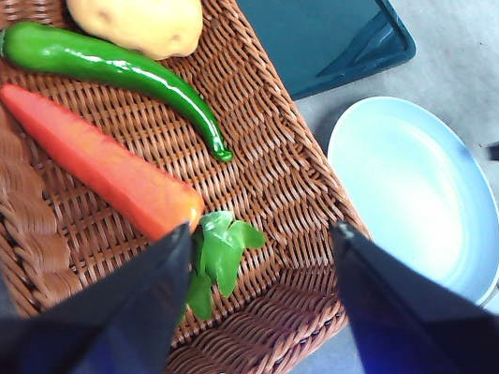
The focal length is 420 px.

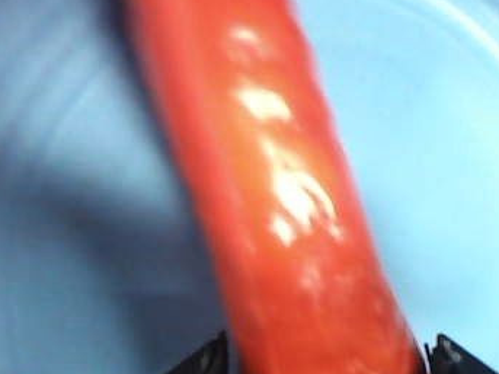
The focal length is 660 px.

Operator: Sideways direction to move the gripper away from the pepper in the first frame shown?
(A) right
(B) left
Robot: (A)
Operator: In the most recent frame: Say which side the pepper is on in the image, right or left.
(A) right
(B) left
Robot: (A)
